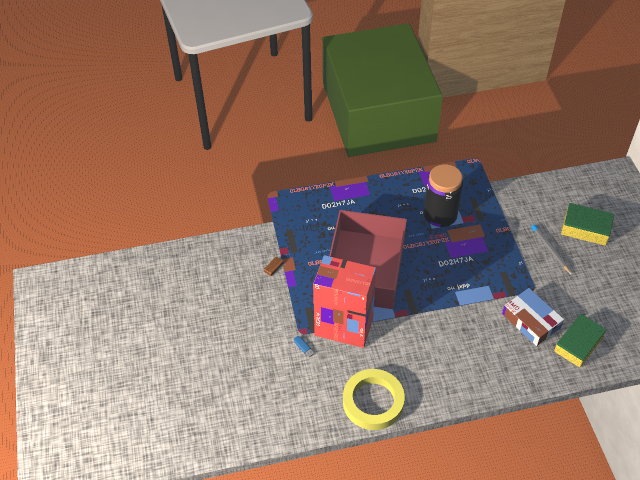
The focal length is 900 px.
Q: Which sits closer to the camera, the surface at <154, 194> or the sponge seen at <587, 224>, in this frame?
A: The sponge seen at <587, 224>.
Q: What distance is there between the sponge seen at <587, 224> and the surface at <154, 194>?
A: ~1.64 m.
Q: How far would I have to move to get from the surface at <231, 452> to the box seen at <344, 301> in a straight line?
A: ~0.33 m.
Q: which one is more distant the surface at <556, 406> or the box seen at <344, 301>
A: The surface at <556, 406>.
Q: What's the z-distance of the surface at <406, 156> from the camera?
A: ~3.14 m.
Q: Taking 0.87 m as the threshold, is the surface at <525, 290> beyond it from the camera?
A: Yes.
